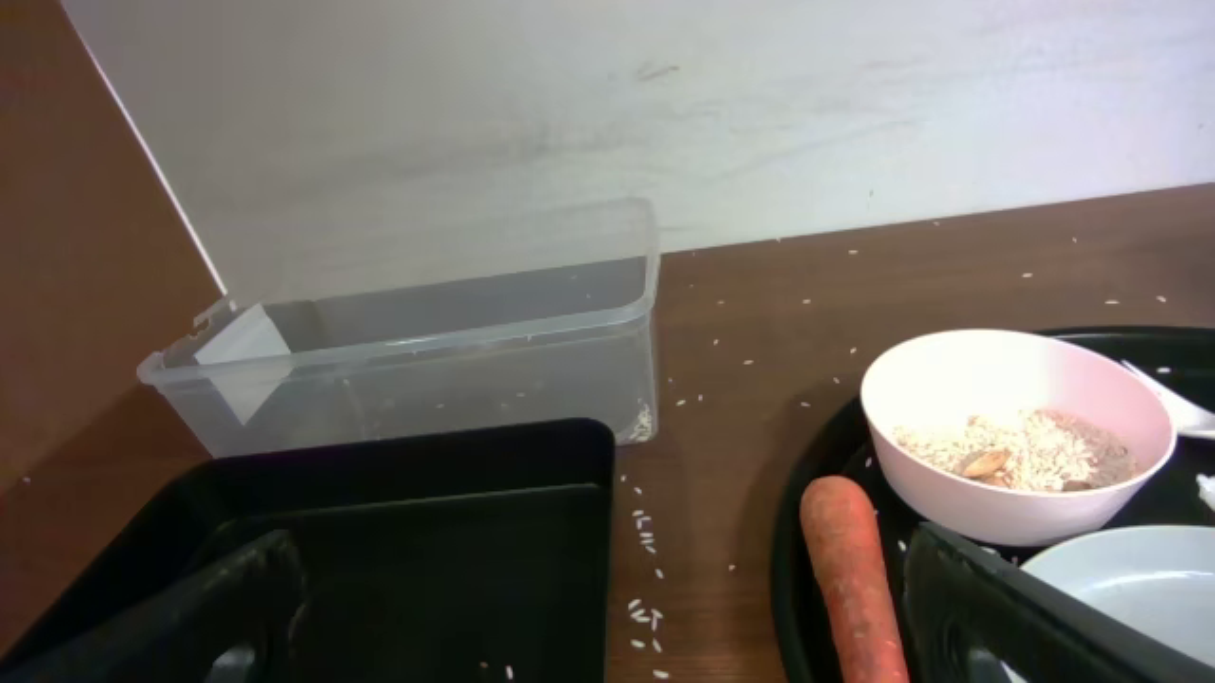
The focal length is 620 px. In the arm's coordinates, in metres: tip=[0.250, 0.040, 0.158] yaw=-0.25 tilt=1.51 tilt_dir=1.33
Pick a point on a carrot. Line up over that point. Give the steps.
Carrot: pixel (849, 581)
Spot straight below the gripper: below the image
Offset right in the image ~ 0.072 m
Offset up in the image ~ 0.096 m
Image right, in the arm's axes = (cos(yaw), sin(yaw)) = (cos(-0.25), sin(-0.25)) = (0.969, -0.247)
Image up, in the arm's axes = (-sin(yaw), cos(yaw)) = (0.247, 0.969)
Move = offset right * image right + offset up * image up = 0.072 * (0.969, -0.247) + 0.096 * (0.247, 0.969) = (0.093, 0.075) m
Goal = tip + move = (0.250, 0.040) + (0.093, 0.075) = (0.343, 0.115) m
Length of the move = sqrt(0.093**2 + 0.075**2) = 0.119 m
Lined up already (within 0.02 m)? 0.119 >= 0.02, so no
